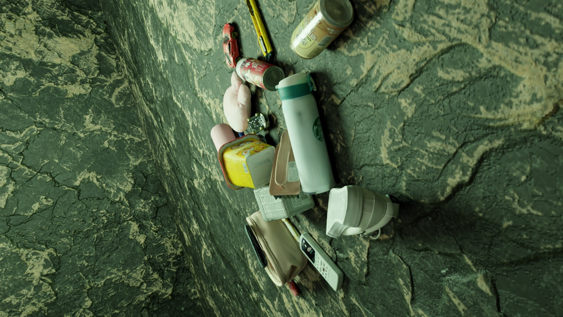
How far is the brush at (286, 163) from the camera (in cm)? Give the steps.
Edges: (285, 130), (285, 195)
Physical size parallel to the image plane ≈ 13.4 cm
Size in the image = 195 − 130 = 65 px
Focal length ≈ 400 px
Depth = focal length × physical size / size in the image = 400 × 13.4 / 65 = 82.5 cm
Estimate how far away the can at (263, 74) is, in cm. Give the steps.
Edges: (236, 63), (281, 80)
Physical size parallel to the image plane ≈ 10.4 cm
Size in the image = √((281 − 236)² + (80 − 63)²) = 48 px
Depth = focal length × physical size / size in the image = 400 × 10.4 / 48 = 86.7 cm
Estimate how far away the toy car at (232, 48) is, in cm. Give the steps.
Edges: (228, 23), (232, 67)
Physical size parallel to the image plane ≈ 11.0 cm
Size in the image = √((232 − 228)² + (67 − 23)²) = 44 px
Depth = focal length × physical size / size in the image = 400 × 11.0 / 44 = 100.0 cm
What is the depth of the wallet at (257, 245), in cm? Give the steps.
Edges: (246, 224), (266, 266)
Physical size parallel to the image plane ≈ 12.4 cm
Size in the image = √((266 − 246)² + (266 − 224)²) = 47 px
Depth = focal length × physical size / size in the image = 400 × 12.4 / 47 = 105.5 cm
